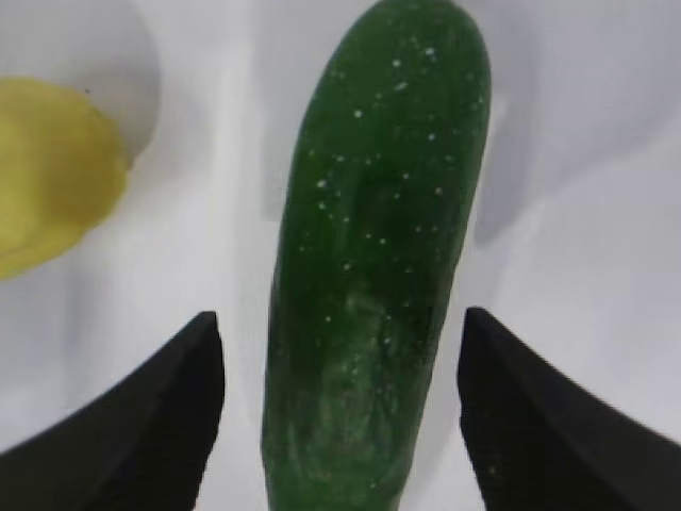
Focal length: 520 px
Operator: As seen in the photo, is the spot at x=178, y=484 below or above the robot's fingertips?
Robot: Below
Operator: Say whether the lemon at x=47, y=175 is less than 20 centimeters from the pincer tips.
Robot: Yes
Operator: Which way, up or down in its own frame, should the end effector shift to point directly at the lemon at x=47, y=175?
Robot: Up
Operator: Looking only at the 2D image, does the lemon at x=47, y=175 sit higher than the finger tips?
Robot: Yes
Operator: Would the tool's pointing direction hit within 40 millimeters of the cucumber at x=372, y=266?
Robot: Yes
